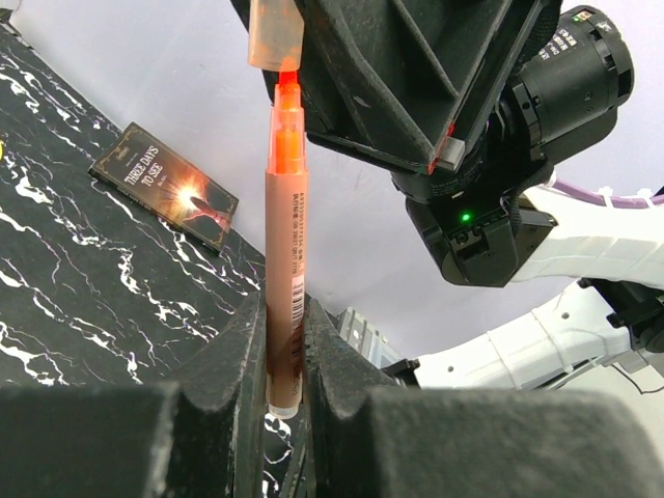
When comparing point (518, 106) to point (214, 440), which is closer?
point (214, 440)

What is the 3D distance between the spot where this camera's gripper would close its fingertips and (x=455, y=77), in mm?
95

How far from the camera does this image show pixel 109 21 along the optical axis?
0.666 metres

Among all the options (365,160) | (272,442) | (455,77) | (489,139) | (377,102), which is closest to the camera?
(377,102)

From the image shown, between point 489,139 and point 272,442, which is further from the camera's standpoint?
point 272,442

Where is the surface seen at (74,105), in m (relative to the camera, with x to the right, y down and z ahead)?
(-0.383, -0.214, 0.633)

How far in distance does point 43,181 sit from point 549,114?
1.686ft

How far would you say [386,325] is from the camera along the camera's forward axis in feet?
2.634

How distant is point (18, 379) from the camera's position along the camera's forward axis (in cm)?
33.6

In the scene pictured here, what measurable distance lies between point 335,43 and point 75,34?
769 mm

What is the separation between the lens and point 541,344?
44.5 cm

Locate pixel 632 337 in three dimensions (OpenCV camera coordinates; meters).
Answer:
(0.268, 0.080, 0.423)

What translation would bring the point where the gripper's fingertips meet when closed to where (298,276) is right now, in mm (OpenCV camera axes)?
(7, -13, -29)

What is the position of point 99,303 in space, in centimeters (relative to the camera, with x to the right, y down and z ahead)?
(-23.9, 5.6, 43.9)

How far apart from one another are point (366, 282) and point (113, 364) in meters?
0.456

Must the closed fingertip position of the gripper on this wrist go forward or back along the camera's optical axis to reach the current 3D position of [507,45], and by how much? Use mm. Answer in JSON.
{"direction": "forward", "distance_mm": 19}

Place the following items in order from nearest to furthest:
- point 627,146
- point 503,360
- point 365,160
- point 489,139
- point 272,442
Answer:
point 365,160 → point 489,139 → point 503,360 → point 272,442 → point 627,146

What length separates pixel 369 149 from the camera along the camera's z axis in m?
0.161

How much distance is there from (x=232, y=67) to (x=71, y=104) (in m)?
0.245

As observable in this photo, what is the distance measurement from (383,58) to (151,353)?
1.351 feet

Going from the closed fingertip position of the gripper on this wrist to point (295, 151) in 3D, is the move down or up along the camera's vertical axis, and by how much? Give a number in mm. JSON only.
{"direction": "up", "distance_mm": 43}

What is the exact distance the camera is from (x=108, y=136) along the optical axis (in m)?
0.640

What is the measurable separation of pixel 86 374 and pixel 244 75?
0.478m

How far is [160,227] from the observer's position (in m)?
0.588

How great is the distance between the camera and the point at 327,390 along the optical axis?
75mm

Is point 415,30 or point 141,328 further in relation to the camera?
point 141,328

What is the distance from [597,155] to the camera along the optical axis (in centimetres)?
64.0
